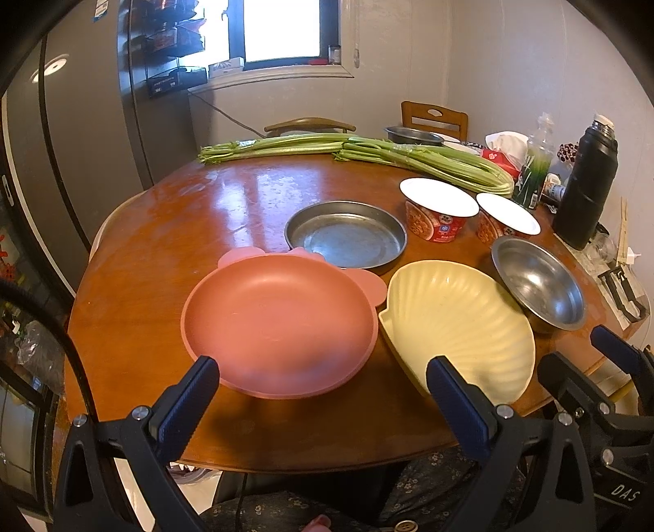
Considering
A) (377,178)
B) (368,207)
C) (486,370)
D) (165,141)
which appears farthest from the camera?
(165,141)

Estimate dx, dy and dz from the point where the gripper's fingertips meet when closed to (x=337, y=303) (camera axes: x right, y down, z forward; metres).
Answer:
(0.011, -0.020, 0.079)

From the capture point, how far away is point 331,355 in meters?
0.18

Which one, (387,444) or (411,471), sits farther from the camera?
(411,471)

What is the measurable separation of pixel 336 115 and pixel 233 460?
152.9 centimetres

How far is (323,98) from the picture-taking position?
111.3 centimetres

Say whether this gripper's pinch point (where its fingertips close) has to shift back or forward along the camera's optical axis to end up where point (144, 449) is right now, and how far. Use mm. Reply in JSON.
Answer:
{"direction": "back", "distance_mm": 85}

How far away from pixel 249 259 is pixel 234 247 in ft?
0.26

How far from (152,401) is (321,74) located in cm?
151.4

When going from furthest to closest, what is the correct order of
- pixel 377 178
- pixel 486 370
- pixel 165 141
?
pixel 165 141 > pixel 377 178 > pixel 486 370

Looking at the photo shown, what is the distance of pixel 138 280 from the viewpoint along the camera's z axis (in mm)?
250

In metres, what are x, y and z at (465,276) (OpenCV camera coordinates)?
(0.142, -0.009, 0.224)

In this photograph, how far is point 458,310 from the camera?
21.5 centimetres

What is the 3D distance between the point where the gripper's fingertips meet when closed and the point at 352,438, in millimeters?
73

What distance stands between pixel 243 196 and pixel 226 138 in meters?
1.15

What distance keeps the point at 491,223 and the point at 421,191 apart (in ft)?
0.36

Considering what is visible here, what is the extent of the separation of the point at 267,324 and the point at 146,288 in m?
0.17

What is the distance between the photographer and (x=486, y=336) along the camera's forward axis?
7.57 inches

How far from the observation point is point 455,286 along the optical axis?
225 millimetres

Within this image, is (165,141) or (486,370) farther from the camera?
(165,141)

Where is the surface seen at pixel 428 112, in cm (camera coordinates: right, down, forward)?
(55.8, -92.9, 102.5)

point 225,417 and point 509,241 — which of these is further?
point 509,241

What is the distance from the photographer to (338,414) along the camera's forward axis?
0.16m

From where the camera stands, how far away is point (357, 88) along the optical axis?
1.08 meters

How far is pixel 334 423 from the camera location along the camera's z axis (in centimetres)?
15.4

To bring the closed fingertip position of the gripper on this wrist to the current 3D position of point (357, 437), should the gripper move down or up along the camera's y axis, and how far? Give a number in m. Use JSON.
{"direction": "down", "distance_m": 0.068}

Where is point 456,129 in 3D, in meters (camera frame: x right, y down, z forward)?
(0.766, -0.898, 1.094)
